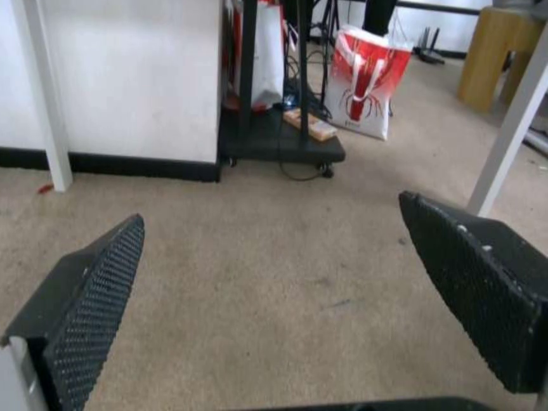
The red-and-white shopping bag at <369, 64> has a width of 253 millimeters.
